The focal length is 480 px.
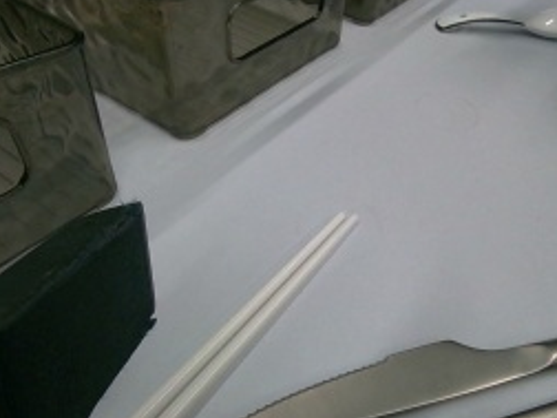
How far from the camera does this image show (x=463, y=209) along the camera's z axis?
23.1 cm

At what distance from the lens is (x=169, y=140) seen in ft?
0.859

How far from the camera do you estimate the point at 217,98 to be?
259 millimetres

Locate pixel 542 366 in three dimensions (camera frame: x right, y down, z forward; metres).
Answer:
(0.101, 0.061, 0.174)

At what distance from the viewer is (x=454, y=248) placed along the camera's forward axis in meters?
0.214

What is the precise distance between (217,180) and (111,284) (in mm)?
166

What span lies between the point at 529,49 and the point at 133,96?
0.289 metres

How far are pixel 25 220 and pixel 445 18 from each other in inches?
12.74

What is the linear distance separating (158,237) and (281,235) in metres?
0.053

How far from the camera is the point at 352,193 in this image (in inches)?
9.33

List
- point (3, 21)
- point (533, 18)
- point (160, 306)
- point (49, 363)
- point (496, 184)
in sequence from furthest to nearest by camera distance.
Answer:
point (533, 18) > point (496, 184) > point (3, 21) > point (160, 306) > point (49, 363)

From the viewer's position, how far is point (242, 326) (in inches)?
7.41

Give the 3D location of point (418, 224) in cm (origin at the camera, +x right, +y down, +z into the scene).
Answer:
(6.7, 0.7, 22.4)

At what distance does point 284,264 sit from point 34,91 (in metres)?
0.112

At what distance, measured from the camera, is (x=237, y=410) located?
0.168m

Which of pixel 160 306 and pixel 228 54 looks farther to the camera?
pixel 228 54

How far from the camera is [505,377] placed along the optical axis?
0.172 m

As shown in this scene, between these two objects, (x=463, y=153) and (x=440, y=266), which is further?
(x=463, y=153)

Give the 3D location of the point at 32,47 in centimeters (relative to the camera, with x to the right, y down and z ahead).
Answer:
(-10.1, -6.7, 21.1)

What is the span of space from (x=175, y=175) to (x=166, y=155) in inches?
0.63

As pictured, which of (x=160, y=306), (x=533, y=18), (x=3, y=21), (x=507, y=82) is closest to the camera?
(x=160, y=306)

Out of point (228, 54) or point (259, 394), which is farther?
point (228, 54)

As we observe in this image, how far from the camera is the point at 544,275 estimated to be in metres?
0.204
